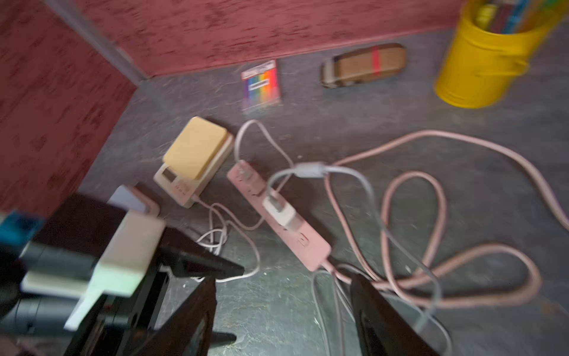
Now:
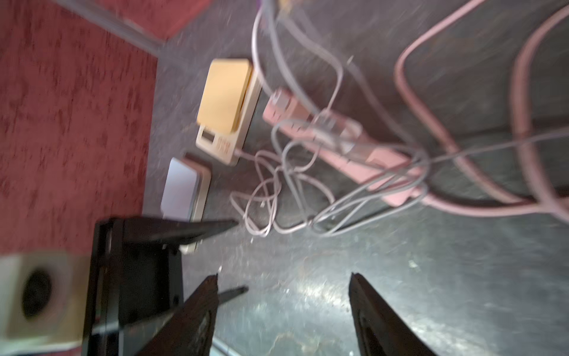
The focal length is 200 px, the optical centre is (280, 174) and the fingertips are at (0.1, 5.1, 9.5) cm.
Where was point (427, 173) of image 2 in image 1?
[333, 251]
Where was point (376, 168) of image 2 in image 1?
[301, 240]
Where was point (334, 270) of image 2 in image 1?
[256, 322]
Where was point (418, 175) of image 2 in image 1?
[328, 250]
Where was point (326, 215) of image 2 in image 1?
[259, 271]
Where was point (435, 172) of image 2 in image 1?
[338, 251]
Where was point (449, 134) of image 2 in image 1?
[349, 227]
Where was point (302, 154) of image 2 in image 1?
[250, 215]
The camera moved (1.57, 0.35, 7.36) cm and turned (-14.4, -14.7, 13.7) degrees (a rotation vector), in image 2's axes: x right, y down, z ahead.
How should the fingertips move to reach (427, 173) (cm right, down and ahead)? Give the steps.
In image 1: (333, 251)
Lens distortion: small, but non-square pixels can throw off triangulation
Depth by eye ≈ 20.4 cm
Right of the camera = (x − centre x) × depth / focal length = (427 − 280) × 20.4 / 200 = 15.0 cm
Down from the camera = (y − centre y) × depth / focal length = (173 − 174) × 20.4 / 200 = -0.1 cm
From the fingertips = (right, down, depth) − fingertips = (15.0, -0.1, 20.4) − (0.1, 5.1, 9.5) = (14.9, -5.2, 10.9) cm
Between the fingers? no
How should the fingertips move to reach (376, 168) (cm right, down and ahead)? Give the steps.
In image 1: (301, 240)
Lens distortion: small, but non-square pixels can throw off triangulation
Depth by eye ≈ 21.4 cm
Right of the camera = (x − centre x) × depth / focal length = (376 − 280) × 21.4 / 200 = 10.3 cm
Down from the camera = (y − centre y) × depth / focal length = (168 − 174) × 21.4 / 200 = -0.6 cm
From the fingertips = (right, down, depth) − fingertips = (10.3, -0.6, 21.4) − (0.1, 5.1, 9.5) = (10.2, -5.7, 11.9) cm
Between the fingers? no
